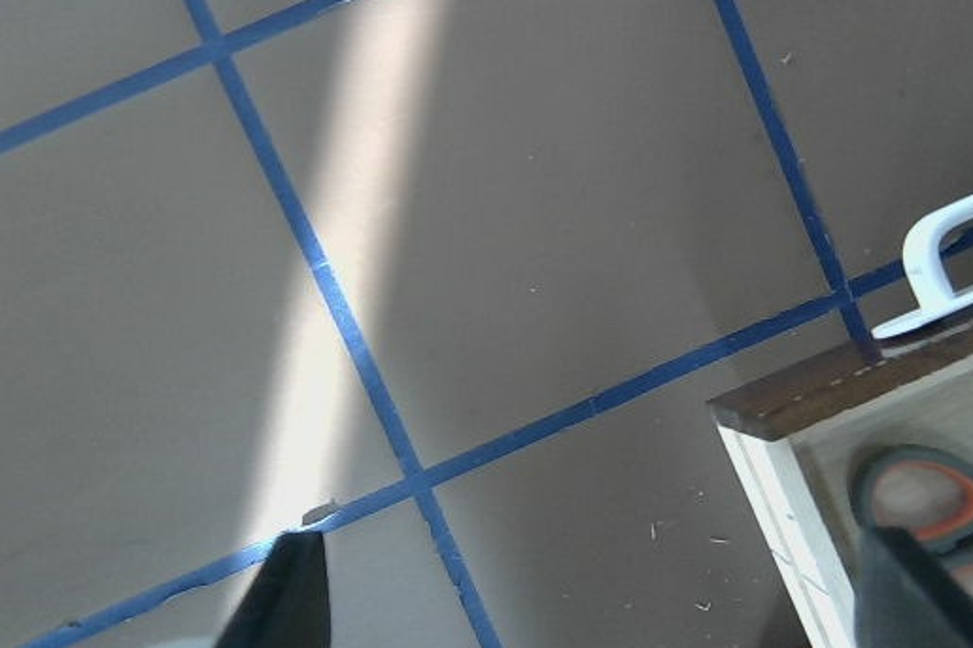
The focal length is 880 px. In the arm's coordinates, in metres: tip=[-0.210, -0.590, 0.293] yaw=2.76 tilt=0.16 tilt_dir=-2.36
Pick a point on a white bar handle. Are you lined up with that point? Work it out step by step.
White bar handle: at (936, 295)
Where the gripper would land: (529, 367)
Offset right in the picture ≈ 0.133 m
Offset up in the picture ≈ 0.038 m
Picture right, in the arm's axes = (cos(yaw), sin(yaw)) = (cos(2.76), sin(2.76)) = (-0.928, 0.372)
Picture up, in the arm's axes = (-sin(yaw), cos(yaw)) = (-0.372, -0.928)
Move = offset right × picture right + offset up × picture up = 0.133 × (-0.928, 0.372) + 0.038 × (-0.372, -0.928) = (-0.138, 0.014) m
Target = tip + move = (-0.210, -0.590) + (-0.138, 0.014) = (-0.348, -0.576) m
Length of the move = √((-0.138)² + 0.014²) = 0.139 m
Lined up (within 0.02 m)? 0.139 ≥ 0.02, so no
